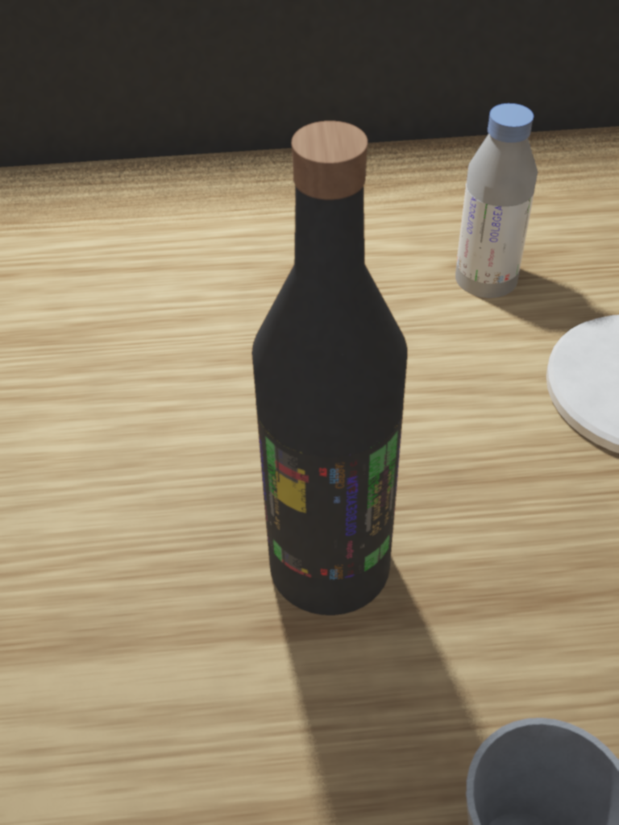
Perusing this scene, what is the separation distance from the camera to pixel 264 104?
34.83 inches

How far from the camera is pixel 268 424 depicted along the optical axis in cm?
47.4

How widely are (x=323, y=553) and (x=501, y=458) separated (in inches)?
7.26

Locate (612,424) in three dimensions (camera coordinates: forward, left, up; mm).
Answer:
(660, -208, -9)

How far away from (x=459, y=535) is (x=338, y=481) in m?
0.16

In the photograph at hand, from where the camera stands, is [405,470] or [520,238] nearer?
[405,470]

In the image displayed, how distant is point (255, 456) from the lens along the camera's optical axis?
2.180 feet

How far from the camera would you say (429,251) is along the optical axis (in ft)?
2.67

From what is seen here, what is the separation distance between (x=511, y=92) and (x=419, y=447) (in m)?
0.41

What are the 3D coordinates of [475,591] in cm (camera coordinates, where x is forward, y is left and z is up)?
(58.9, -10.1, -11.0)

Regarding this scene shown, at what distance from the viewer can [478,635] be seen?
1.868 ft

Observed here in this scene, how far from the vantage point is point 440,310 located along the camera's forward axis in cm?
76.2

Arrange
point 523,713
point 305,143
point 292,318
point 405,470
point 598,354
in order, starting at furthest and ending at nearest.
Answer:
point 598,354 > point 405,470 > point 523,713 > point 292,318 > point 305,143

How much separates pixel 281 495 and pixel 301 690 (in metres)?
0.12

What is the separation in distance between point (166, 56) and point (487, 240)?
1.102ft

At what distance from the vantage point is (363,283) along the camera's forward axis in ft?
1.40

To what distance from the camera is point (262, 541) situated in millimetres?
617

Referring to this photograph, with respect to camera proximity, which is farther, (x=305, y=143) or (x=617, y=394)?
(x=617, y=394)

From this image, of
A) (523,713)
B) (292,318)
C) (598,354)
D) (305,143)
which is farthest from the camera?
(598,354)

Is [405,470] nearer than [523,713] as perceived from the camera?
No

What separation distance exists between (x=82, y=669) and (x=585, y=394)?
38.4 cm

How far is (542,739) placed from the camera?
0.45 meters

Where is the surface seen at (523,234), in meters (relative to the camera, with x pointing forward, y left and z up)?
(0.735, -0.164, 0.137)
